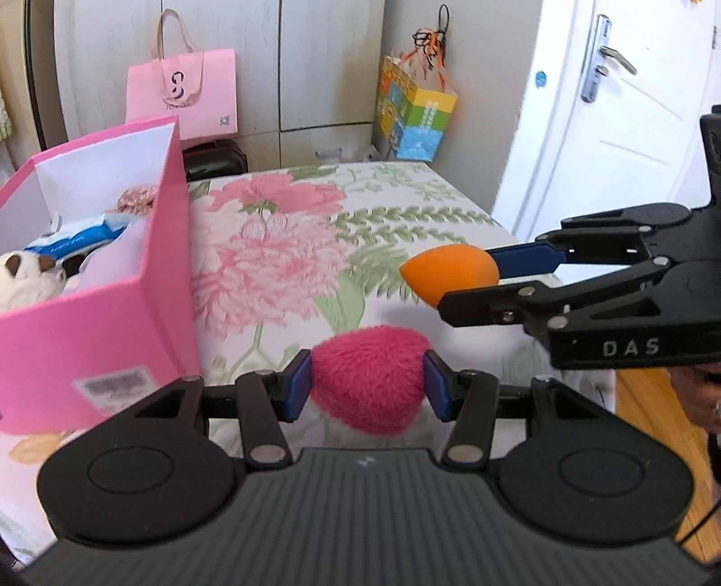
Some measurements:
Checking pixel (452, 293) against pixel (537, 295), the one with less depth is pixel (537, 295).
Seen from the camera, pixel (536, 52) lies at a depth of 45.7cm.
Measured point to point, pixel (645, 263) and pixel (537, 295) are 5.3cm apart.
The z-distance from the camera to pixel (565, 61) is 47.3cm.
